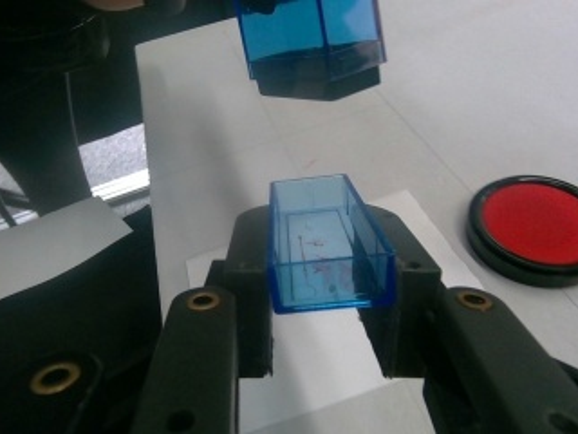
> Is the surface at 508,85 less than 20 cm out from the lens?
no
> Determine the distance from the stamp @ 311,42 to the surface at 508,85.
25.8 cm
> Distance of the surface at 29,51 relative to the surface at 168,357?
34.7 cm
> How much deeper does the stamp @ 311,42 sit in the image than the surface at 430,360?
3.6 cm
> Judge whether the surface at 168,357 lies more than 2.8 cm away from the camera.
yes
